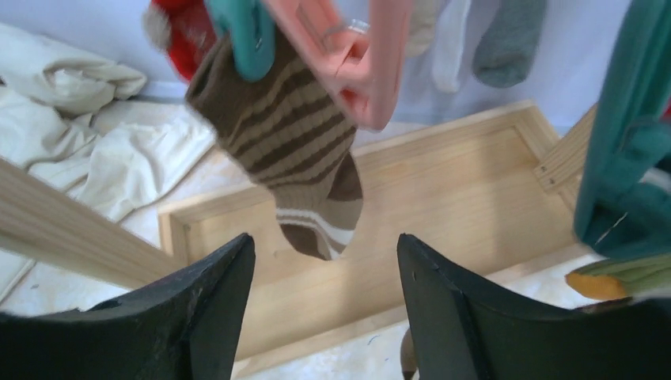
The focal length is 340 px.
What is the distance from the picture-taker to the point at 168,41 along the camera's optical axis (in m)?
0.155

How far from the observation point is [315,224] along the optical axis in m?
0.303

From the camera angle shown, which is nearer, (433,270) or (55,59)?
(433,270)

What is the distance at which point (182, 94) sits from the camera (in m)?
0.615

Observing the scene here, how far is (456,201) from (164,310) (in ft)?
1.564

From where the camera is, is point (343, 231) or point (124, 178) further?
point (124, 178)

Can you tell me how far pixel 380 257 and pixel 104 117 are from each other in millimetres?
528

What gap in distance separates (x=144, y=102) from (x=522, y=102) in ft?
2.084

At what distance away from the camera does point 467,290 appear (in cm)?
8.3

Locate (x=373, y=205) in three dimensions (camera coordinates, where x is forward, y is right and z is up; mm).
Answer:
(499, 55, -19)

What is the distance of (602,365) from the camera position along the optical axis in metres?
0.042

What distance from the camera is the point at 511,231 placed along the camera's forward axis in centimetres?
47.4

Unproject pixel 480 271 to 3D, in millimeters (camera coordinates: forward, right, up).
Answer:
(452, 192, -106)

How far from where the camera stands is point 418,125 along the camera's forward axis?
57.0cm

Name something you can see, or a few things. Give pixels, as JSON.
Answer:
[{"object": "brown striped sock", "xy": [289, 151]}, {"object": "teal clip", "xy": [247, 40]}, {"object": "pink clip", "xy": [356, 66]}]

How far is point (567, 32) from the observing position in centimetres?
42.9

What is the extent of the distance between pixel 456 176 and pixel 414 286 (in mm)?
429

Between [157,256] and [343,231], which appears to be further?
[157,256]
